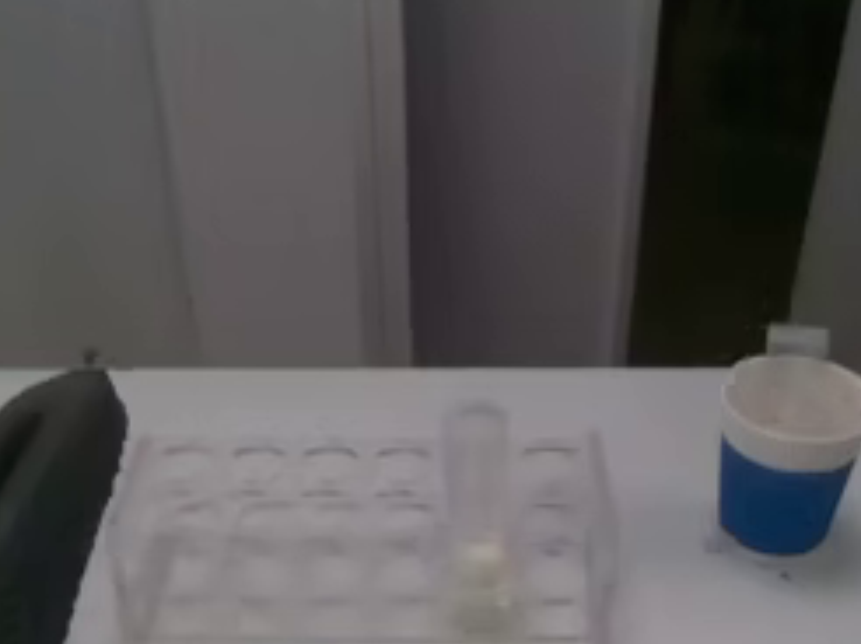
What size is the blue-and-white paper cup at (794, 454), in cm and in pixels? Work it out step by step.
Real size: about 10.1 cm
Opposite edges: (790, 555), (798, 359)
Size in pixels = sqrt((798 - 790)^2 + (555 - 359)^2) = 196 px
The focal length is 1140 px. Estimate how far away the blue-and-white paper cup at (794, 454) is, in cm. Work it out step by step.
Distance from the camera = focal length * real size / size in pixels = 1140 * 10.1 / 196 = 58.7 cm
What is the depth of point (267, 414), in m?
0.708
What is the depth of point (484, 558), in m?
0.540
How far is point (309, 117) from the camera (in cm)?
115.5
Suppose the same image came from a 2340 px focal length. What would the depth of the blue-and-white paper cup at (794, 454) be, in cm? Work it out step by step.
Distance from the camera = focal length * real size / size in pixels = 2340 * 10.1 / 196 = 120.6 cm
